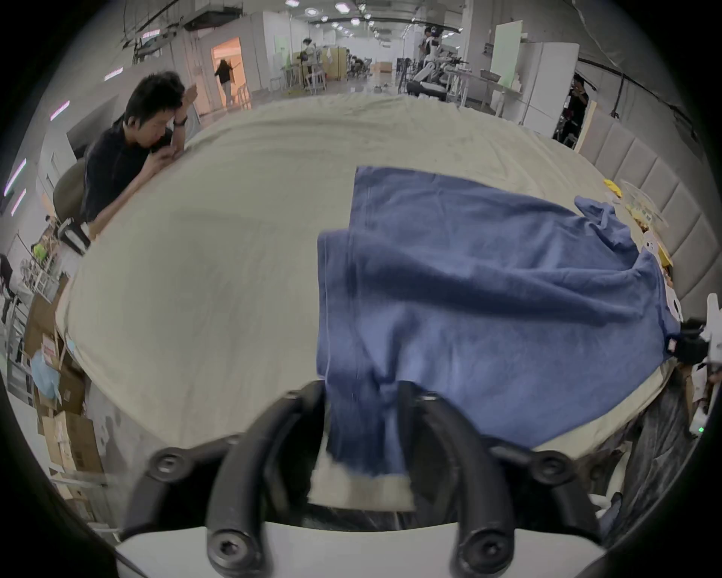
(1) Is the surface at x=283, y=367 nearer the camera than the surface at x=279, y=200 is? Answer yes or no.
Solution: yes
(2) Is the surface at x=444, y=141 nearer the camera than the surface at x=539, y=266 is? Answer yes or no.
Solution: no
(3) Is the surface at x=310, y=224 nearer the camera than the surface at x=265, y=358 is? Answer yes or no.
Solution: no
